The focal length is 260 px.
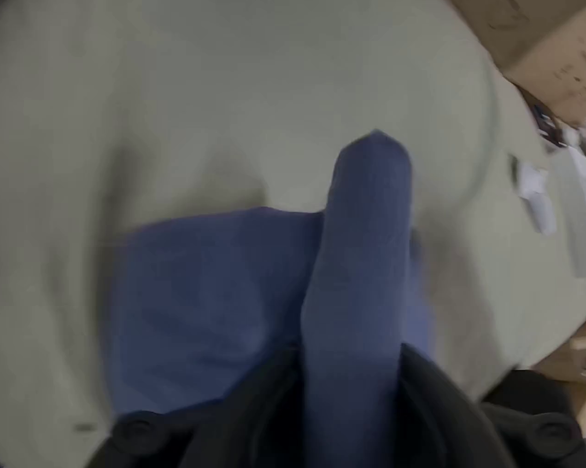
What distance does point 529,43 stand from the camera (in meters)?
0.300

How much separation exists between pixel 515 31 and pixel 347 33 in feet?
1.625

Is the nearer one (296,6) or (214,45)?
(214,45)

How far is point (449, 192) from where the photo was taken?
0.770 ft

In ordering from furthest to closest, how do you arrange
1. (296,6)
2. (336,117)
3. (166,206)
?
(296,6), (336,117), (166,206)

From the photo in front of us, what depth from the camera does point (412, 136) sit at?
23.9 centimetres

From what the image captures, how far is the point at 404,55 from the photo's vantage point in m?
0.278

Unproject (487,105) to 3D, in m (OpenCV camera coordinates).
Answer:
(0.309, -0.214, 0.309)

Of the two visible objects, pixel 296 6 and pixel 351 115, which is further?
pixel 296 6

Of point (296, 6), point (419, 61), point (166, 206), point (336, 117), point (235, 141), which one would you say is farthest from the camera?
point (419, 61)

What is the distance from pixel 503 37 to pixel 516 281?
599 mm

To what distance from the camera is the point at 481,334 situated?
21.3cm

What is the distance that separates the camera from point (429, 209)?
0.223 m

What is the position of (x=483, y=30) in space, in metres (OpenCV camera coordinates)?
(0.467, -0.540, 0.408)

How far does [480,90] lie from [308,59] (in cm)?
31.8

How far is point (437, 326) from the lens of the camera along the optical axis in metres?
0.200

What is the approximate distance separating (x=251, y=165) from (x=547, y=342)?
0.476m

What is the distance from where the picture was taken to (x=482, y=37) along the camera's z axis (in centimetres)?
41.8

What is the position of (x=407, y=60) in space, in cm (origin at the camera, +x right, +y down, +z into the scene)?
(14.5, -23.6, 27.7)

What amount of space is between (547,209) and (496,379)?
275mm

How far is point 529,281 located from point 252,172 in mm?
374

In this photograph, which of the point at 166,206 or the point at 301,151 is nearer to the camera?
the point at 166,206

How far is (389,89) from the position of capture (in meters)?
0.250
